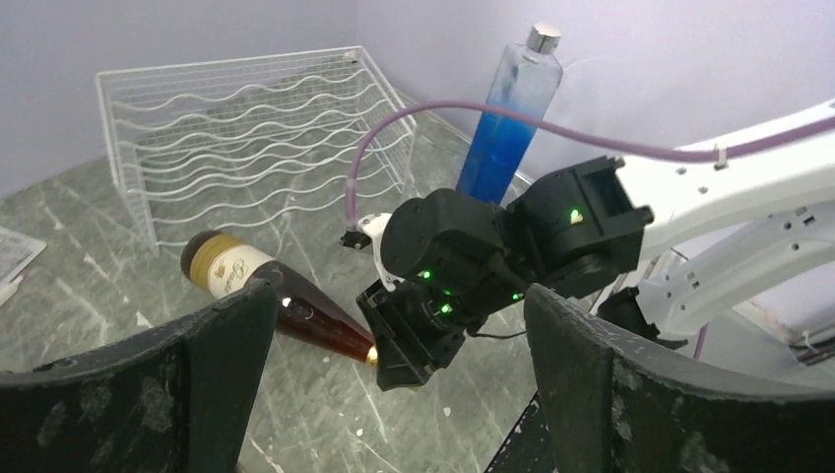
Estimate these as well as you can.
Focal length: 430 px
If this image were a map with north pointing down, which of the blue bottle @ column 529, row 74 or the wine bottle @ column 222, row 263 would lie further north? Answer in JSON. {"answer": "the wine bottle"}
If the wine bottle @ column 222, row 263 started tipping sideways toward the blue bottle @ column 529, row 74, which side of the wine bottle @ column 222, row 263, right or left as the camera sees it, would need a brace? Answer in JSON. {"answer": "right"}
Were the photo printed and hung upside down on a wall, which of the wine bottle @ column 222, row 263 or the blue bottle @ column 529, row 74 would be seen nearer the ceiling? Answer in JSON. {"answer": "the wine bottle"}
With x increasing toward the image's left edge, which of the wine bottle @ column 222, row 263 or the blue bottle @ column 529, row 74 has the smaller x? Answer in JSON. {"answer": "the blue bottle"}
